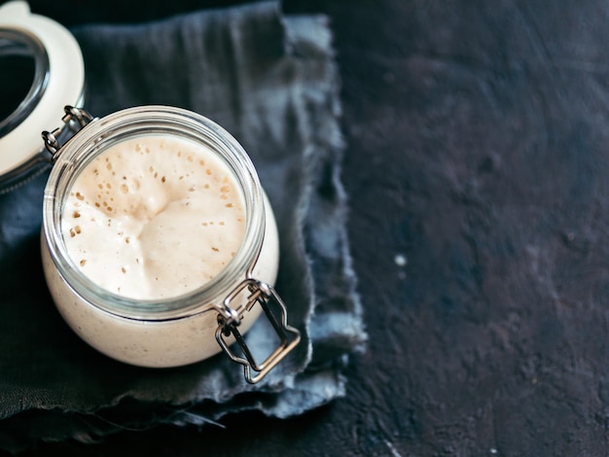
- distant one of the metal wire bail clasp seen at x=234, y=321, the surface at x=499, y=322: The surface at x=499, y=322.
- the jar rim seen at x=132, y=128 camera distance: 0.557 m.
- camera-to-glass jar seen at x=186, y=310 distance: 0.517 m.
